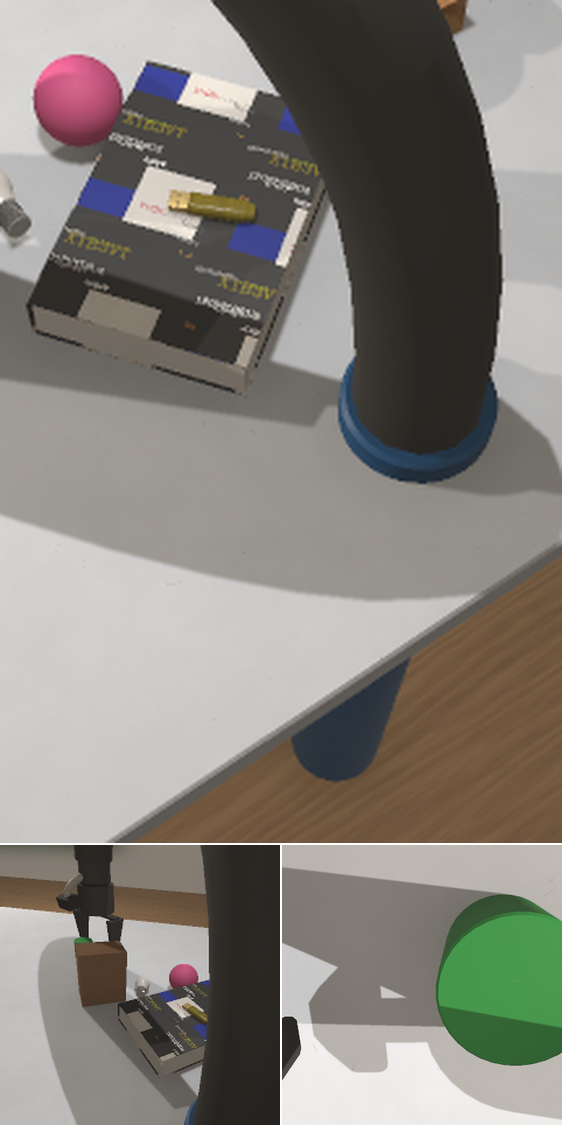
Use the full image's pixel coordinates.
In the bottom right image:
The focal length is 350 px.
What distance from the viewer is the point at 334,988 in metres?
0.139

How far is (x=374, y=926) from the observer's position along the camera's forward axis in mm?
128

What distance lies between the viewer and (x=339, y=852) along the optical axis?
121 millimetres

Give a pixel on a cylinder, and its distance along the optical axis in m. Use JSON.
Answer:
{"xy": [515, 982], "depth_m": 0.085}

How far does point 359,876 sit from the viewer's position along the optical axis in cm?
12.3

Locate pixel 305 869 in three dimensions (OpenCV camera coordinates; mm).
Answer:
(-41, -41, 124)

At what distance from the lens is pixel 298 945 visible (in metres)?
0.135

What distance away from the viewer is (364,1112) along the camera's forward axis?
6.23 inches

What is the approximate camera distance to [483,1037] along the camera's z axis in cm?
9.1

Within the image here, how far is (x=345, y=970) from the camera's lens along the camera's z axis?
0.447 ft
